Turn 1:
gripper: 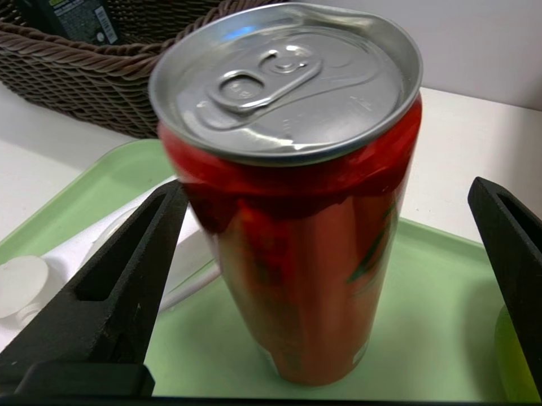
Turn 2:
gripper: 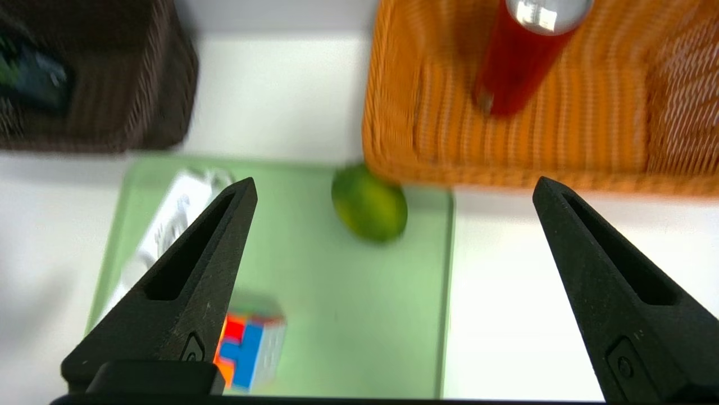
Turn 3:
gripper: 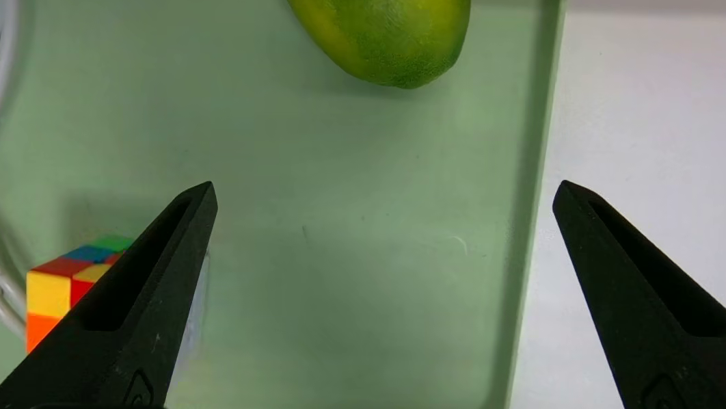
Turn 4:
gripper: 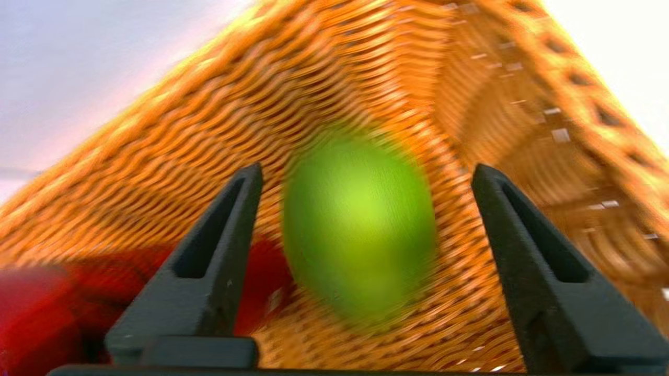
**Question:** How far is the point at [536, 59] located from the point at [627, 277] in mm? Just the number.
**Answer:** 71

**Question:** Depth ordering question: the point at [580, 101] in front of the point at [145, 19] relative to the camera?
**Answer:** Yes.

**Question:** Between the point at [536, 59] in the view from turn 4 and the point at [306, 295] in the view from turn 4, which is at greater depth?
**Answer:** point at [306, 295] in the view from turn 4

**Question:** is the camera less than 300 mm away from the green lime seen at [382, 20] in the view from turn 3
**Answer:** Yes.

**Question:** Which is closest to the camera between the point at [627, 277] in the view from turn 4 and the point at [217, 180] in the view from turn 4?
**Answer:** point at [627, 277] in the view from turn 4

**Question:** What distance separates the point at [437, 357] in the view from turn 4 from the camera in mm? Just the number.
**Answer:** 172

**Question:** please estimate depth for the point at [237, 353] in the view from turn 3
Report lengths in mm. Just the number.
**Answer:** 233

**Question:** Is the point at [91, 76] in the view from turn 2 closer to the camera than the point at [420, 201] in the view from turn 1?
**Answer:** No.

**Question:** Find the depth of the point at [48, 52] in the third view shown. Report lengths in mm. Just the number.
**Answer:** 207

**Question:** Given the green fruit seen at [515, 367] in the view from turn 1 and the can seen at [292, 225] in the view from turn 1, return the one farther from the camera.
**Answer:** green fruit

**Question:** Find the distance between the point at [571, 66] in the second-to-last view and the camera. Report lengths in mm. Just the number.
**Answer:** 212

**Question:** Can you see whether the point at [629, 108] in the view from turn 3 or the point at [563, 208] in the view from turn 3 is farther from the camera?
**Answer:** point at [629, 108] in the view from turn 3

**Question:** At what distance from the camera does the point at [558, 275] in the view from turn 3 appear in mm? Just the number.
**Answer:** 228

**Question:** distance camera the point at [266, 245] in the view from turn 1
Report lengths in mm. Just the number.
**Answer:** 76

